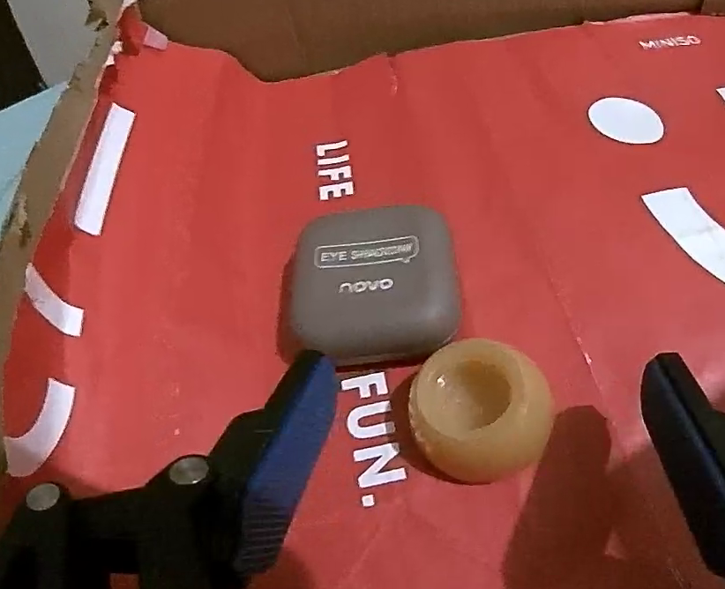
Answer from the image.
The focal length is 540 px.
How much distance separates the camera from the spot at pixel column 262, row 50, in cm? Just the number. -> 23.6
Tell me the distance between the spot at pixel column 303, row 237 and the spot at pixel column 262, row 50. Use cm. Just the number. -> 12.2
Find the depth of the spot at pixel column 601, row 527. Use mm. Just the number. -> 116
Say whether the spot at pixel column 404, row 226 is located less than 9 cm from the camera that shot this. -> no
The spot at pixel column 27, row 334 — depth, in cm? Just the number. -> 12.4
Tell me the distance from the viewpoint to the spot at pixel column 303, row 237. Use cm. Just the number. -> 16.7
